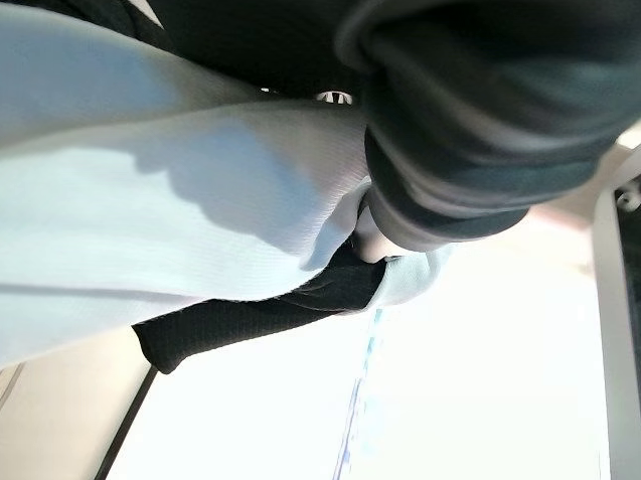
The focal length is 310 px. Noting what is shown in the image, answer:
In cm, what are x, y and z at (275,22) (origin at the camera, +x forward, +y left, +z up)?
(6.3, 0.8, 4.1)

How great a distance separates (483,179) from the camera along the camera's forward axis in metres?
0.053

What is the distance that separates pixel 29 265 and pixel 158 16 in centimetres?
6.1

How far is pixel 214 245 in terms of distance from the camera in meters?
0.078

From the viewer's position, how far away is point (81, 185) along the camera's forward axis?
72mm

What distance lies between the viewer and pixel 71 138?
68mm

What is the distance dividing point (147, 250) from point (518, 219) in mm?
86

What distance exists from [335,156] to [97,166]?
0.173 ft

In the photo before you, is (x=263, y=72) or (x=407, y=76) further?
(x=263, y=72)

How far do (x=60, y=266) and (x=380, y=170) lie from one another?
0.077 m

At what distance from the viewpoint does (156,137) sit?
73 mm

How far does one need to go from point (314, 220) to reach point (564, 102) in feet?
0.168

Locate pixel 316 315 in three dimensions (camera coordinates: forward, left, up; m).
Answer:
(0.115, 0.001, -0.028)

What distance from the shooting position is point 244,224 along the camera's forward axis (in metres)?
0.077

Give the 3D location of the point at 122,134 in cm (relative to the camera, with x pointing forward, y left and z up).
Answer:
(7.2, 4.4, 2.3)

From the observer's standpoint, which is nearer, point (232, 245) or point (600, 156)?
point (600, 156)

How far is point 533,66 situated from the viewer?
3.9 centimetres

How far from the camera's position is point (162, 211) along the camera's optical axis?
0.077m

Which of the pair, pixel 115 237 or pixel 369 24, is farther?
pixel 115 237

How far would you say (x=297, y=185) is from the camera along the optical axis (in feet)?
0.247
